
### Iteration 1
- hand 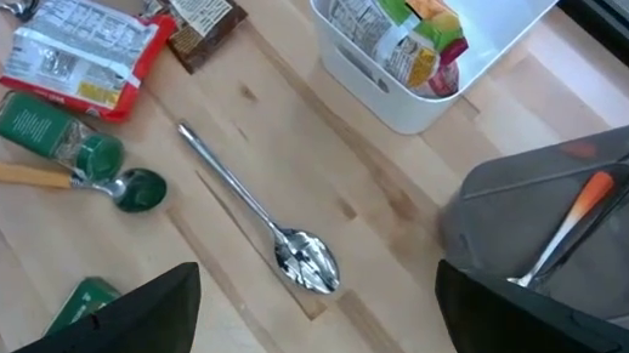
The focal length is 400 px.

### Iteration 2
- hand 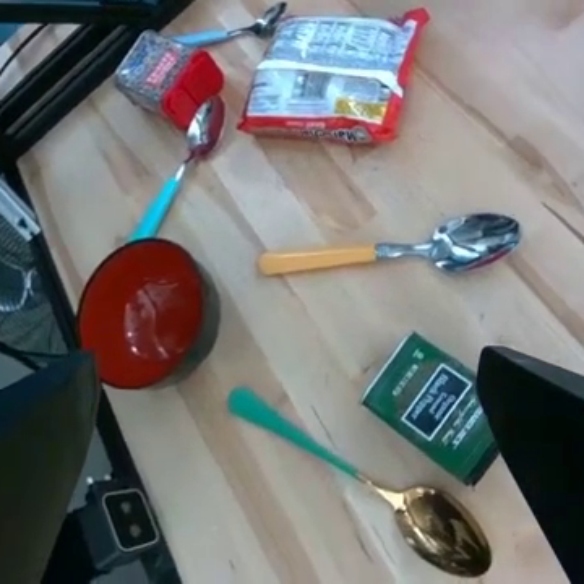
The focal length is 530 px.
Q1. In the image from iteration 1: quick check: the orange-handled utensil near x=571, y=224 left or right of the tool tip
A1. Easy: right.

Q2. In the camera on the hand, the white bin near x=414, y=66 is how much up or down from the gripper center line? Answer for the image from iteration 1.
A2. Shift 5.7 cm up to line up.

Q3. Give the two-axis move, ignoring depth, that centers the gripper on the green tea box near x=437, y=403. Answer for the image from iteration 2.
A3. Translate 10.1 cm right and 12.1 cm down.

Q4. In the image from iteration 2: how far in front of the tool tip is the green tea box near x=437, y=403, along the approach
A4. 17.8 cm in the pointing direction.

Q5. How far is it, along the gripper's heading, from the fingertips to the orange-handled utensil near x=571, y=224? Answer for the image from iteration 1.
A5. 19.7 cm in the pointing direction.

